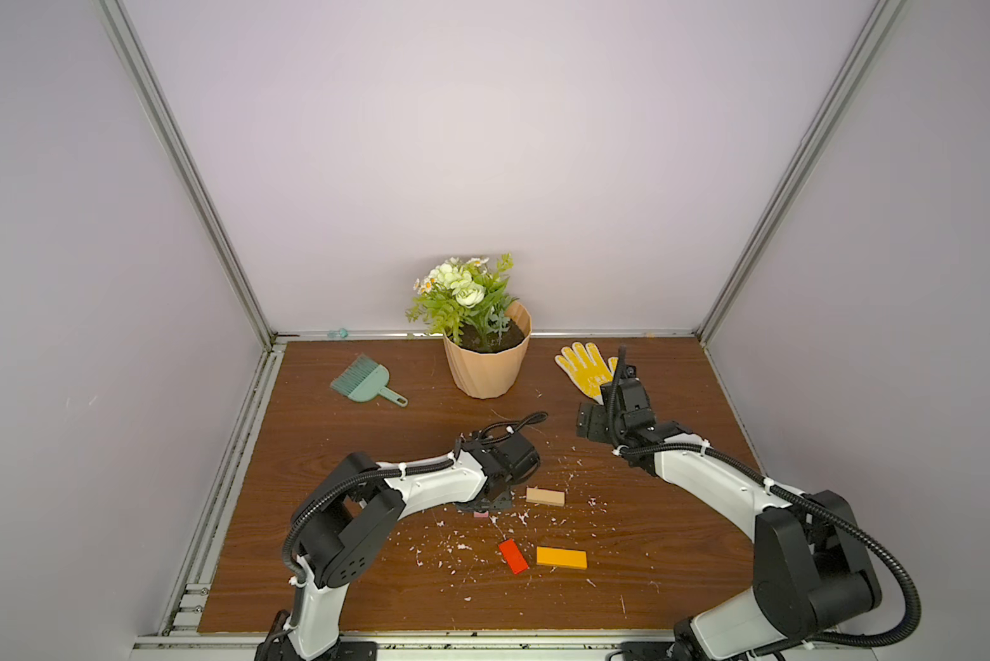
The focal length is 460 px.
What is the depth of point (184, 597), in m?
0.849
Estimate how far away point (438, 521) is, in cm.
90.9
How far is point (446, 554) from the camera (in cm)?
86.8
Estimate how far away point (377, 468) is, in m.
0.536
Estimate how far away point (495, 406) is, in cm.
108.9
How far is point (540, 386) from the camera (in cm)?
112.4
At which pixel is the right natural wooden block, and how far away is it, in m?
(549, 496), 0.932 m
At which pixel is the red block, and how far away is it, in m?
(513, 555), 0.861 m
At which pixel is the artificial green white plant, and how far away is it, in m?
(474, 307), 0.876 m
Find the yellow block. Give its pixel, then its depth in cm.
(558, 556), 85.7 cm
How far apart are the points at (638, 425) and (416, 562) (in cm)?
47.1
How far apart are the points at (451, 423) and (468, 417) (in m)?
0.041
